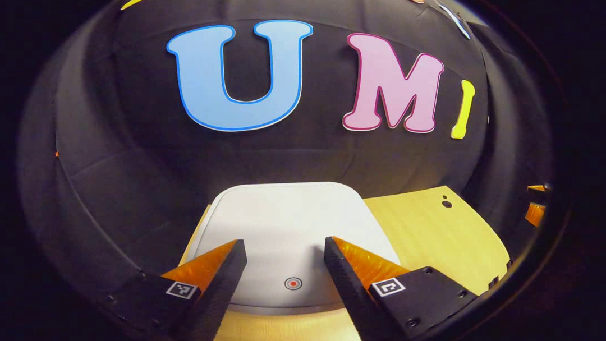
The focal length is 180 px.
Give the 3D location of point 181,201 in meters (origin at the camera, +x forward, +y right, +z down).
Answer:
(0.531, -0.434, 0.132)

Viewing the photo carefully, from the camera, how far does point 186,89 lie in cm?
31.5

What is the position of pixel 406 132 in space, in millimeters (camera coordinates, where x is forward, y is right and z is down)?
(483, 326, -132)

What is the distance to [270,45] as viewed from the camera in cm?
29.5

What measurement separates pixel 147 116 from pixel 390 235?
0.83 m

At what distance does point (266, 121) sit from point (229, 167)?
18.9 cm

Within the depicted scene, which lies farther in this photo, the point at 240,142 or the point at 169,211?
the point at 169,211

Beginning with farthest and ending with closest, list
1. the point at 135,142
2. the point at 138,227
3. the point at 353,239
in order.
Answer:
the point at 138,227
the point at 135,142
the point at 353,239

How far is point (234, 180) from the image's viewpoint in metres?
0.51

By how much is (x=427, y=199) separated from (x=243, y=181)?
0.74 metres

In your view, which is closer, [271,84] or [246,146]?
[271,84]

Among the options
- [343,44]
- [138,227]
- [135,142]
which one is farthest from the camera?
[138,227]

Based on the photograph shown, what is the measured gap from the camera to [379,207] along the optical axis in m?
0.62

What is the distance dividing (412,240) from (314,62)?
644 millimetres

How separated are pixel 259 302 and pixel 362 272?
0.10m

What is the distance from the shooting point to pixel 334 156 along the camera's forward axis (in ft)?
1.67

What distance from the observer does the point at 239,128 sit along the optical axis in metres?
0.40

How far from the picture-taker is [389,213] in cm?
59.3

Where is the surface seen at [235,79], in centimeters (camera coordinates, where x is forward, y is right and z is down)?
(33.4, -14.7, -23.1)

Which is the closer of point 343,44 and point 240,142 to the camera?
point 343,44

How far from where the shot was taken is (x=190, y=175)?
47.4 cm

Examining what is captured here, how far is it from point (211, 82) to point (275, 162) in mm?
291

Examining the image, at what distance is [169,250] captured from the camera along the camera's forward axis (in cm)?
51.5
